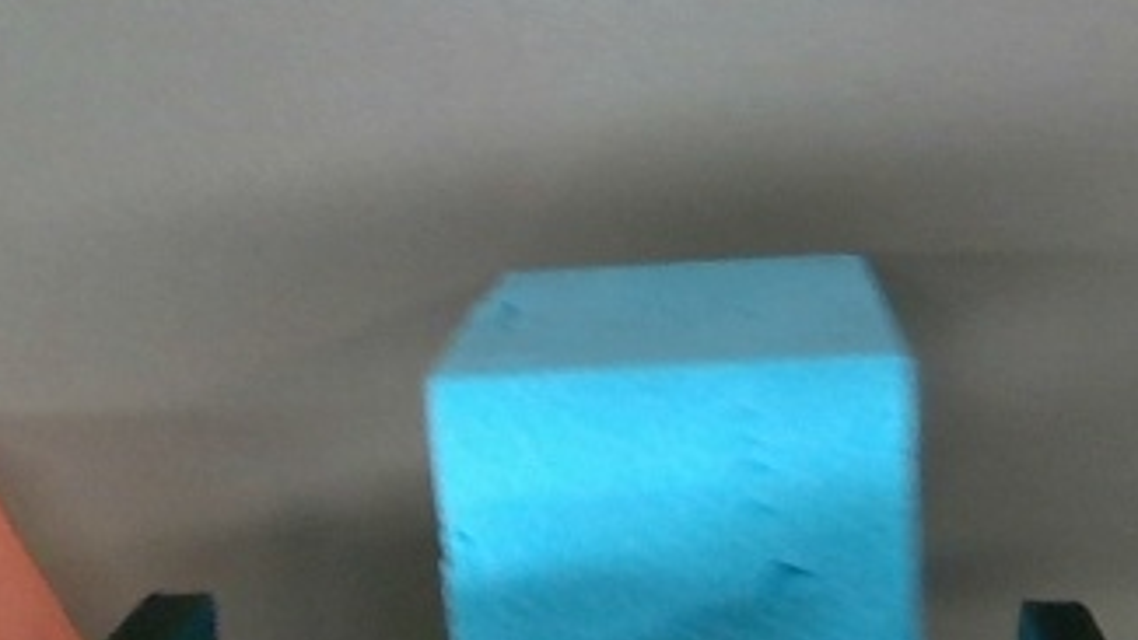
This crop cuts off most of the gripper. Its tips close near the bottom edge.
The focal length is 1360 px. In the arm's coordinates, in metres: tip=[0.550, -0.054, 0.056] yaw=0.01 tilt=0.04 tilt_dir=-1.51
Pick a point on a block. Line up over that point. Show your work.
Block: pixel (677, 536)
Going straight down, the gripper lands at: (624, 619)
Error right in the image ≈ 0.006 m
Error up in the image ≈ 0.011 m
Image right, in the arm's axes = (cos(yaw), sin(yaw)) = (cos(0.01), sin(0.01)) = (1.000, 0.010)
Image up, in the arm's axes = (-sin(yaw), cos(yaw)) = (-0.010, 1.000)
Move = error right × image right + error up × image up = 0.006 × (1.000, 0.010) + 0.011 × (-0.010, 1.000) = (0.006, 0.011) m
New position = tip + move = (0.550, -0.054) + (0.006, 0.011) = (0.556, -0.043) m
Length of the move = √(0.006² + 0.011²) = 0.013 m
Lined up to begin with (within 0.02 m)? 0.013 < 0.02, so yes
